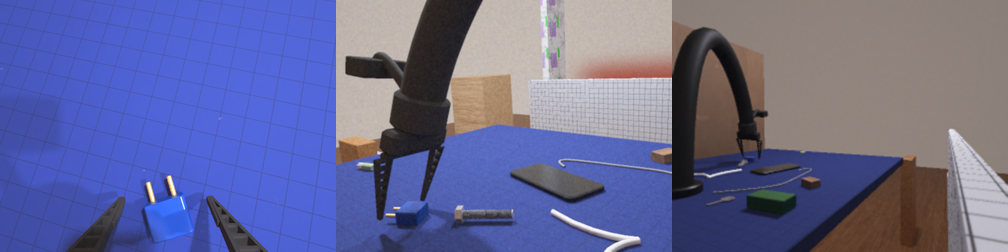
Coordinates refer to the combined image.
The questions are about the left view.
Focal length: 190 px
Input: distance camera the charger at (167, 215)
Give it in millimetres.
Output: Its depth is about 153 millimetres.
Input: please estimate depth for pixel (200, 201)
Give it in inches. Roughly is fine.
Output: 7 inches or so.
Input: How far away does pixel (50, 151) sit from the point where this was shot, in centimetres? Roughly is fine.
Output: It's about 19 centimetres away.
